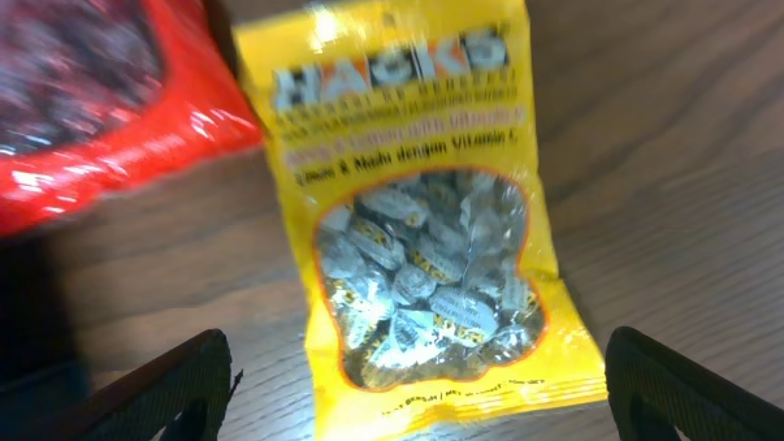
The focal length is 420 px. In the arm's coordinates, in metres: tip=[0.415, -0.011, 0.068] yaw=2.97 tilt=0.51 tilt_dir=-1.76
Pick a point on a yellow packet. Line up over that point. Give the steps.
Yellow packet: at (388, 72)
Where the gripper would land: (411, 314)
Gap right in the picture ≈ -0.009 m
Gap up in the picture ≈ 0.089 m
Picture right, in the arm's axes = (cos(yaw), sin(yaw)) = (cos(2.97), sin(2.97)) = (-0.985, 0.171)
Picture up, in the arm's axes = (-sin(yaw), cos(yaw)) = (-0.171, -0.985)
Move = gap right * picture right + gap up * picture up = -0.009 * (-0.985, 0.171) + 0.089 * (-0.171, -0.985) = (-0.006, -0.089) m
Goal = tip + move = (0.415, -0.011) + (-0.006, -0.089) = (0.409, -0.100) m
Distance to move = sqrt((-0.006)^2 + (-0.089)^2) = 0.089 m
Lined up to begin with (within 0.02 m)? 0.089 >= 0.02, so no
